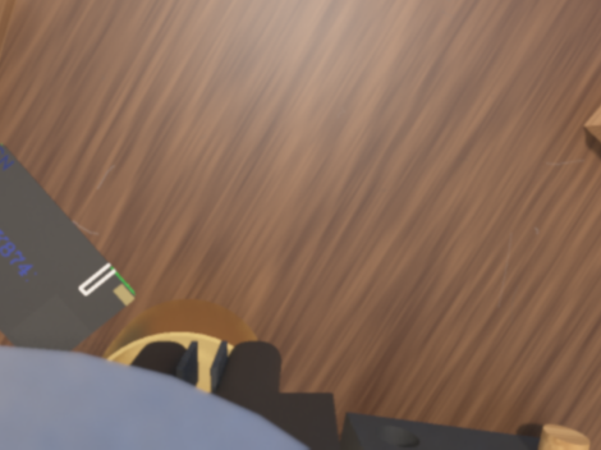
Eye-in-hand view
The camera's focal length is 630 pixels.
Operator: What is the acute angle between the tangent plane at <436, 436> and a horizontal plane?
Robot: 90°.
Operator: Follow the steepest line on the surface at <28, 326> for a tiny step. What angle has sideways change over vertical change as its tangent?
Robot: 90°.
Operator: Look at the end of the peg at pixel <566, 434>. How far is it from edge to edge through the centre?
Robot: 19 mm.
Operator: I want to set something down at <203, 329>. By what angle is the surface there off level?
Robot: 89°.
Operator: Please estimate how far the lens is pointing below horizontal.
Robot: 80°.
